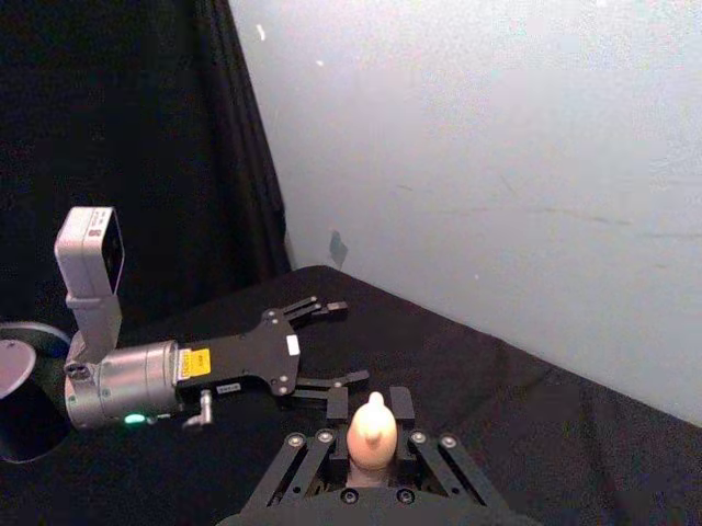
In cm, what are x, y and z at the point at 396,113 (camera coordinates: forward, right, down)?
(57.1, 6.4, -19.9)

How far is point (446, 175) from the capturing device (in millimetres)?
535

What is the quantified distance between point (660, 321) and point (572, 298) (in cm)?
8.2

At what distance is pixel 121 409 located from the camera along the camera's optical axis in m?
0.32

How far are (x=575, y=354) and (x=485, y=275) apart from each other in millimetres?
134

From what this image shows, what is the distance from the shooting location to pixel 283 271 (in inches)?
40.22

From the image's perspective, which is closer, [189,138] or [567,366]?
[567,366]

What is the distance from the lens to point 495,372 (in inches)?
19.15

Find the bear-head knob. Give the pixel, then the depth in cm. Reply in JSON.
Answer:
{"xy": [372, 425], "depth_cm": 12.9}

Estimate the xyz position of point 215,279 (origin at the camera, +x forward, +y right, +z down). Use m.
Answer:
(0.979, -0.301, 0.038)

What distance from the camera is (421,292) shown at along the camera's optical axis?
0.66 meters

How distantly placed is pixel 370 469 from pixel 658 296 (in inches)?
14.19

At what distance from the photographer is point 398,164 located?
0.60m

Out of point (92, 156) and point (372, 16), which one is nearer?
point (372, 16)

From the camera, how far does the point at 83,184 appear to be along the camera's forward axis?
794mm

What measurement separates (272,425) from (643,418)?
1.182 ft

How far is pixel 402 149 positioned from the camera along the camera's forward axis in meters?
0.58

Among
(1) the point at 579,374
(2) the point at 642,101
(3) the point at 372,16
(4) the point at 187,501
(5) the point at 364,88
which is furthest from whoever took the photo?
(5) the point at 364,88
